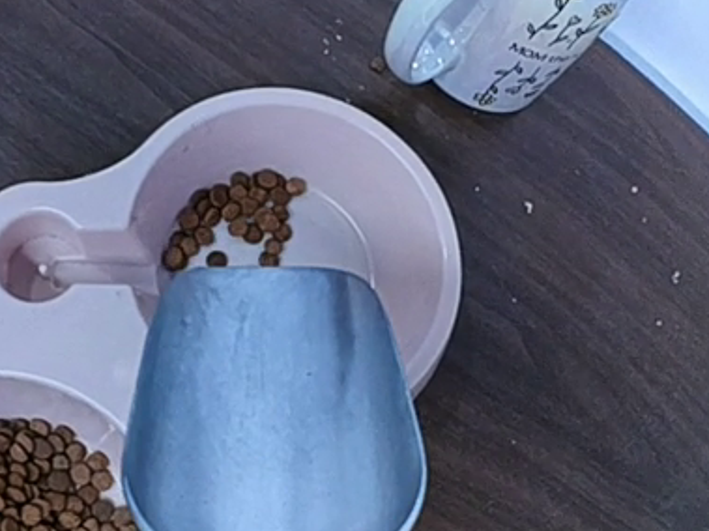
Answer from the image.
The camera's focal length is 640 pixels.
### Which is nearer in depth, the spot at column 693, row 14 or the spot at column 451, row 45?
The spot at column 451, row 45.

### How far is it from the spot at column 23, row 358 over to the spot at column 702, row 401? No need to be exact.
Around 0.36 meters.

### Check if the spot at column 702, row 401 is closer to camera than the spot at column 636, row 105.
Yes.

